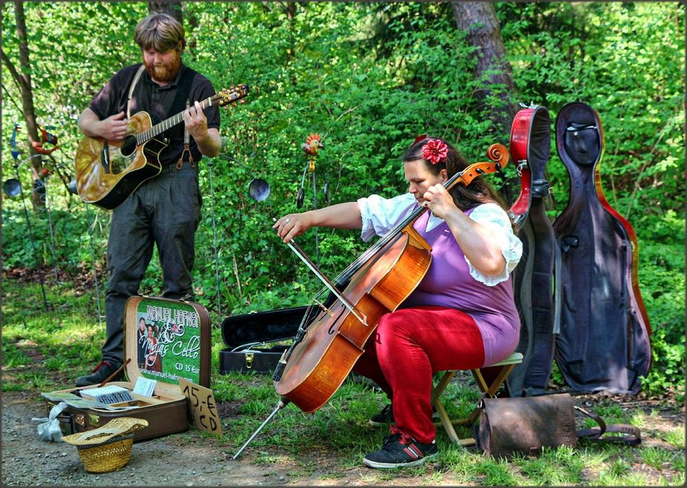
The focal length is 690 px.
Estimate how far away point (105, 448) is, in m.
2.72
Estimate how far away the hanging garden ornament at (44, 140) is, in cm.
515.2
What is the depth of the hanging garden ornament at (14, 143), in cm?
546.1
